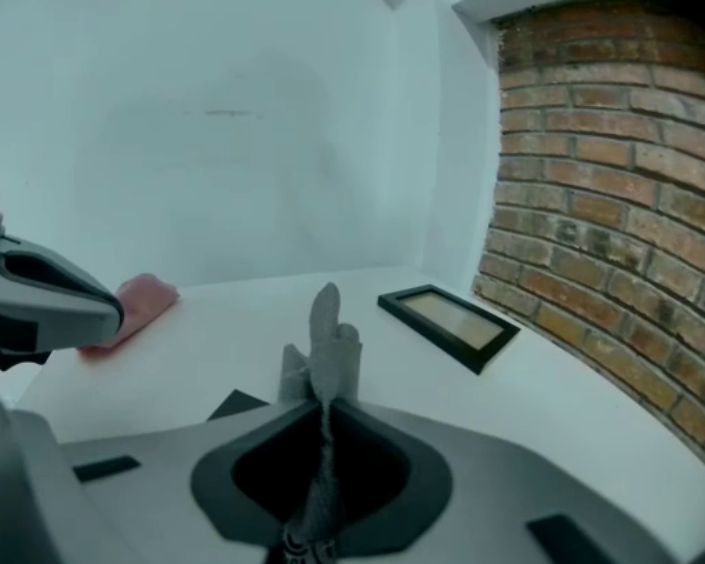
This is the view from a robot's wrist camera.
(1) Range to the cloth at pixel column 326, row 338 in inches? No need to be exact. Number only.
Solution: 5
(2) In three-dimensional space, how far apart are the cloth at pixel column 326, row 338 and the point at column 409, row 368 in inches? No need to be exact. Number only.
Solution: 4
(3) Guess how far the point at column 232, row 406 is from the lens. Answer in inches. No need to be exact. Number only.
Solution: 4
(4) What depth would a depth sensor at the camera report for the point at column 138, row 370 in inches? No need to be exact. Number only.
Solution: 5
(5) Between the point at column 272, row 126 and the point at column 409, row 368, what's closest to the camera?
Solution: point at column 409, row 368
